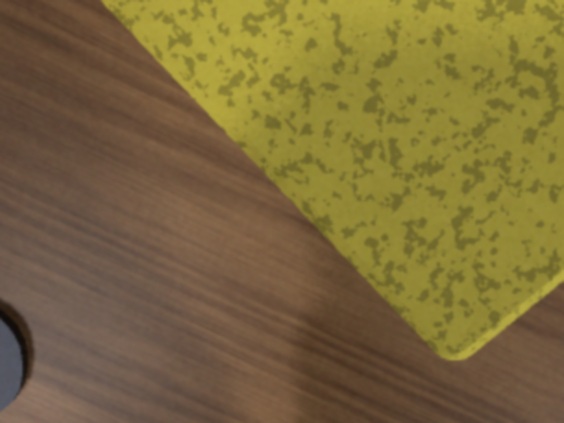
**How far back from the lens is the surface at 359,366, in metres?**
It's 0.153 m away.

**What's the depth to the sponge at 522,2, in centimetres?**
Somewhere near 10.4 cm.

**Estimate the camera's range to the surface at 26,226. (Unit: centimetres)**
About 15.3 cm from the camera.

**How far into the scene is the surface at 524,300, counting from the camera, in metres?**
Roughly 0.113 m from the viewpoint.

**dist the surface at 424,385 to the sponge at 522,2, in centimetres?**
Straight line: 7.6 cm.

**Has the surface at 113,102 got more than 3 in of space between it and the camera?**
Yes

